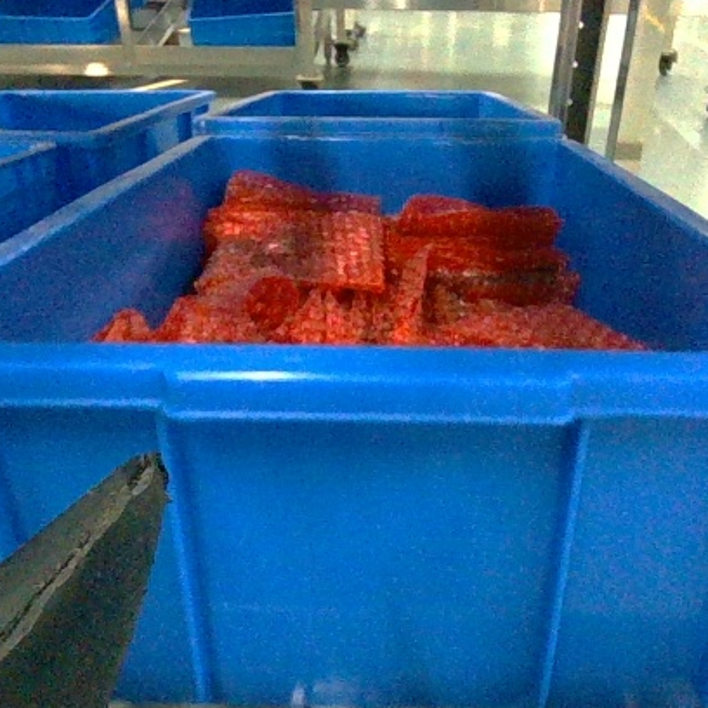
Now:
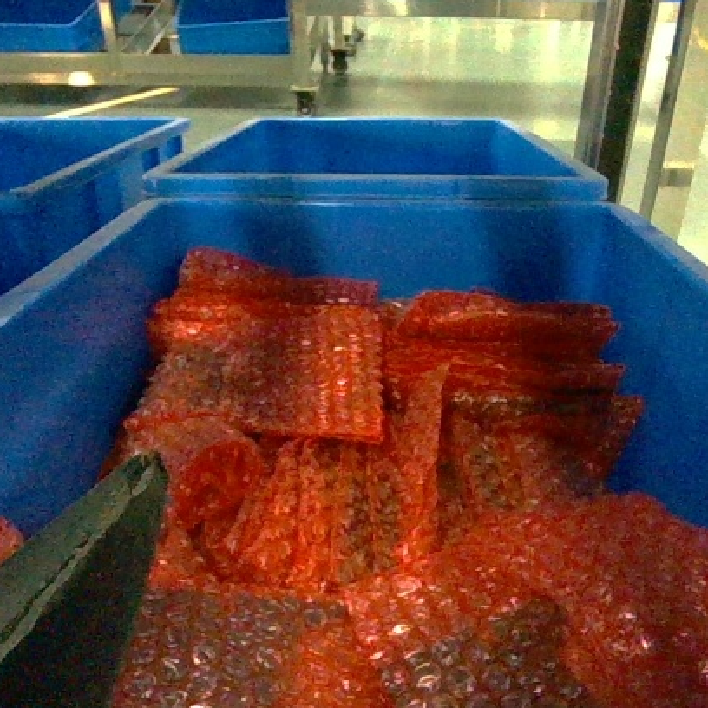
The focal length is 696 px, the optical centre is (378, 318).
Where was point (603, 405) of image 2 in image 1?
[549, 279]
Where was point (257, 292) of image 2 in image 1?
[287, 203]
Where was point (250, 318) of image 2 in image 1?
[282, 220]
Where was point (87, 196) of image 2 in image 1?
[138, 144]
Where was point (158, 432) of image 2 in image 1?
[220, 286]
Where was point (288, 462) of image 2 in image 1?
[317, 298]
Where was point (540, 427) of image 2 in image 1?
[501, 294]
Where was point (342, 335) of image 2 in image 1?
[353, 228]
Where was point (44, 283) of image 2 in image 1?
[143, 171]
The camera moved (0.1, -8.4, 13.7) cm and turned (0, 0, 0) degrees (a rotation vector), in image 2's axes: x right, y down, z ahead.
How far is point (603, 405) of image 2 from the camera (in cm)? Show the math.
Match in image 1: (549, 279)
Lens distortion: small
Corrected for the turn = (549, 279) rotated by (0, 0, 0) degrees = (549, 279)
Disparity in y = 279 - 405 = -126 px
Pixels from centre = 279 - 318 = -39 px
Depth = (focal length · move down - pixels from centre · move ahead) / disparity = (696 · (-8.4) - (-39) · 13.7) / (-126) = (-5846.4 - (-534.3)) / (-126) = -5312.1 / (-126) = 42.2 cm
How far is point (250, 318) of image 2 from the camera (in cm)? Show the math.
Match in image 1: (282, 220)
Lens distortion: small
Corrected for the turn = (282, 220) rotated by (0, 0, 0) degrees = (282, 220)
Disparity in y = 220 - 318 = -98 px
Pixels from centre = 220 - 318 = -98 px
Depth = (focal length · move down - pixels from centre · move ahead) / disparity = (696 · (-8.4) - (-98) · 13.7) / (-98) = (-5846.4 - (-1342.6)) / (-98) = -4503.8 / (-98) = 46.0 cm
